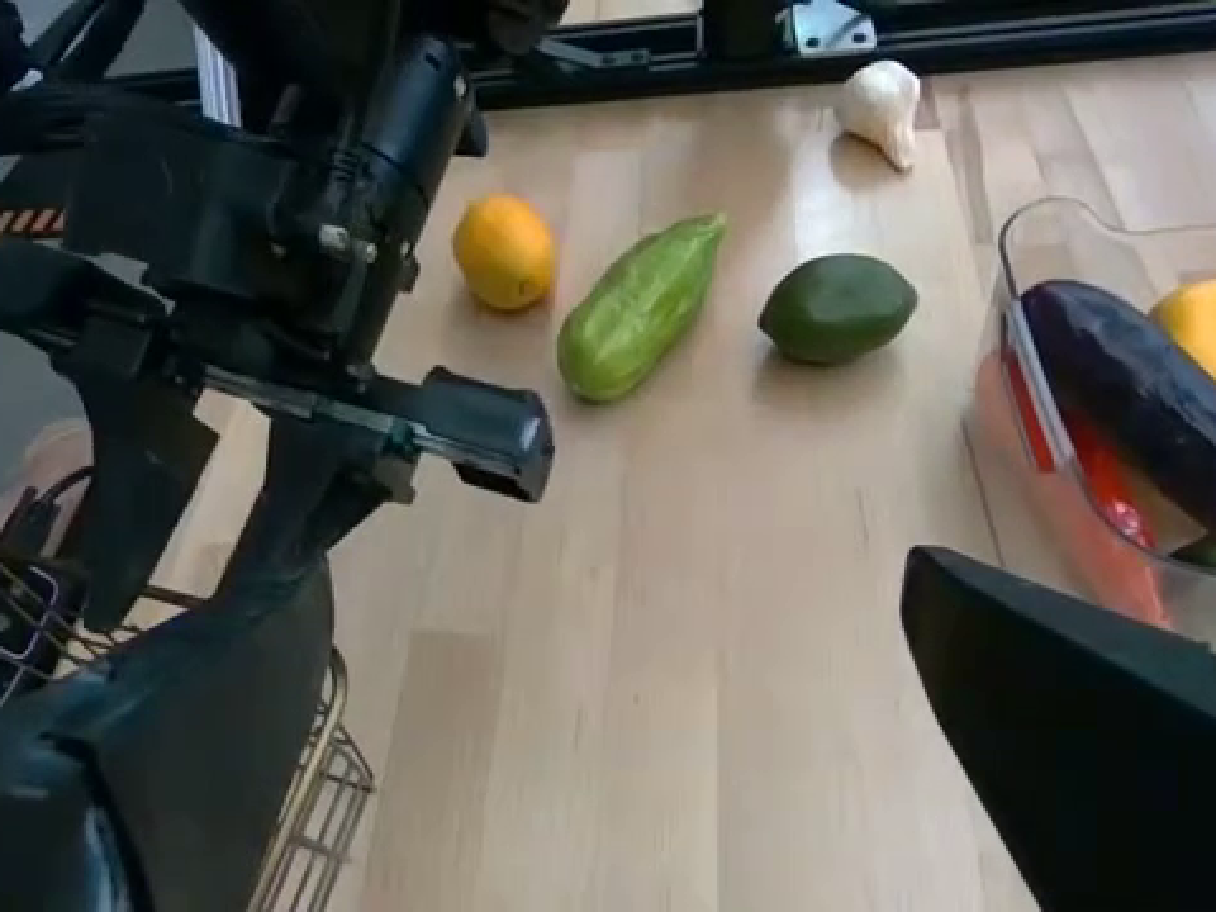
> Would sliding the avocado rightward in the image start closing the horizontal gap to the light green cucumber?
No.
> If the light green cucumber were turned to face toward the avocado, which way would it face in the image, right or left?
Right.
